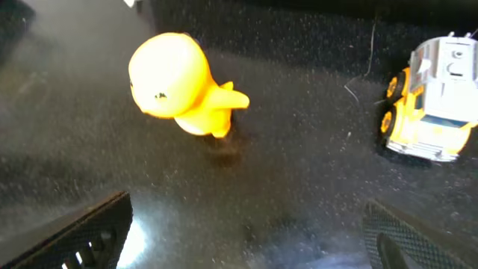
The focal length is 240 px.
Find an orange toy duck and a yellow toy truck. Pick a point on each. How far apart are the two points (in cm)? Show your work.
Orange toy duck: at (179, 82), depth ≈ 18.3 cm
Yellow toy truck: at (432, 104), depth ≈ 19.7 cm
Gap in the image plane ≈ 20.5 cm
Depth gap = 19.7 − 18.3 = 1.4 cm
Straight-line distance = √(gap in the image plane² + depth gap²) = √(20.5² + 1.4²) = 20.5 cm
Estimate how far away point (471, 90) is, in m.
0.193
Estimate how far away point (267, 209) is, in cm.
25.6
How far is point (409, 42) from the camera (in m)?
0.292
